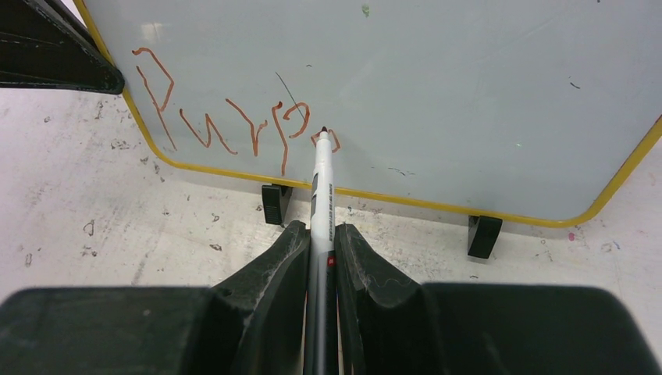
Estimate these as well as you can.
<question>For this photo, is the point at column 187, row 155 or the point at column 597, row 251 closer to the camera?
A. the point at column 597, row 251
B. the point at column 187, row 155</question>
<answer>A.</answer>
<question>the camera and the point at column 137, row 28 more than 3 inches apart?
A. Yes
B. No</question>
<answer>A.</answer>
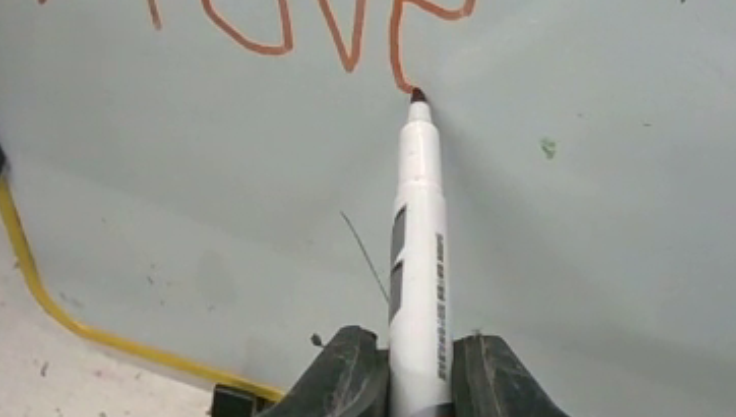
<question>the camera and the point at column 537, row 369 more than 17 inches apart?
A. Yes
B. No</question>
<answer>B.</answer>
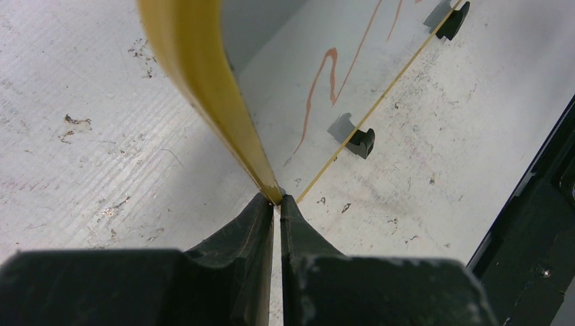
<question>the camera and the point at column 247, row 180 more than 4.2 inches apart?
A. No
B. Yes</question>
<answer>B.</answer>
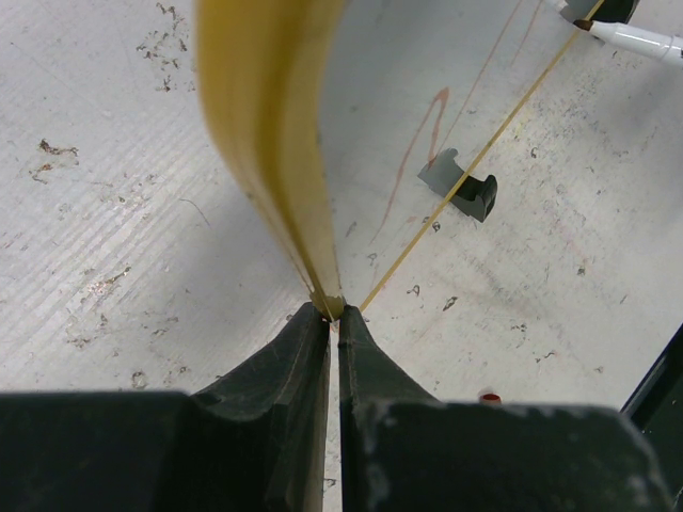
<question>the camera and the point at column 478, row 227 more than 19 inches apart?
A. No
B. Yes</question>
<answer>A.</answer>
